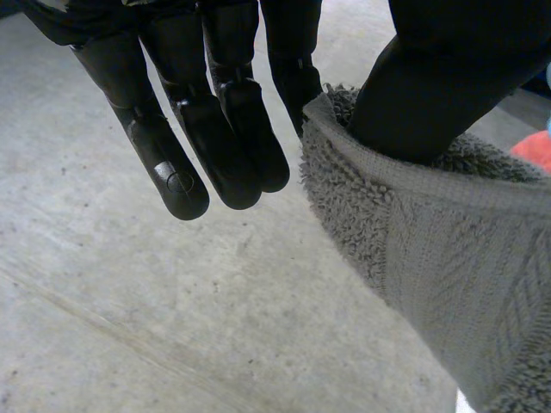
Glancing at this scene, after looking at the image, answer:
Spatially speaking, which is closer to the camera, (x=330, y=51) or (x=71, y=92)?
(x=71, y=92)

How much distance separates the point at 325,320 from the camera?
76.6 centimetres

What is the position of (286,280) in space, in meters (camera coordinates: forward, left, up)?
(0.809, -0.024, -0.169)

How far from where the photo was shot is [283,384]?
0.671m

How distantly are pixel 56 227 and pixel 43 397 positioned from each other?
1.185 feet

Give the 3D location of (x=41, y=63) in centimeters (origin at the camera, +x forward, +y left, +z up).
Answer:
(111.3, 78.0, 48.7)

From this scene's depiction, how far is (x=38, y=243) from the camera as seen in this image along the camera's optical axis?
74.4 centimetres

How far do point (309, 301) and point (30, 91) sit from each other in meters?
1.037

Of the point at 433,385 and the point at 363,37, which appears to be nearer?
the point at 433,385

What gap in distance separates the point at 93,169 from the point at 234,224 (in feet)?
1.330

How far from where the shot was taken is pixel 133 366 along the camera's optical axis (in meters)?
0.638

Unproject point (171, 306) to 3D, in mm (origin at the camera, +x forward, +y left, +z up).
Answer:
(720, 223, -208)

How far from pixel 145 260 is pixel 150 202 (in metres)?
0.166

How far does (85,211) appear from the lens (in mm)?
817

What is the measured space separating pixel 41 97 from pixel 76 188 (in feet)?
1.282

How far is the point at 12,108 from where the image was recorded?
96.9 centimetres

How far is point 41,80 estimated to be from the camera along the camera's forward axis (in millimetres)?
1064

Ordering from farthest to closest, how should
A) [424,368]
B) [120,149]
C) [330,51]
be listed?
[330,51] > [120,149] > [424,368]

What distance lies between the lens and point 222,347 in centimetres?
69.0

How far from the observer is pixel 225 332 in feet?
2.328

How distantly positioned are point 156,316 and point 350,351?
0.424m

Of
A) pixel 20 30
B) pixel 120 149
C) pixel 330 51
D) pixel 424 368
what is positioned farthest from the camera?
pixel 330 51

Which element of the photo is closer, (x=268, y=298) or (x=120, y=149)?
(x=268, y=298)
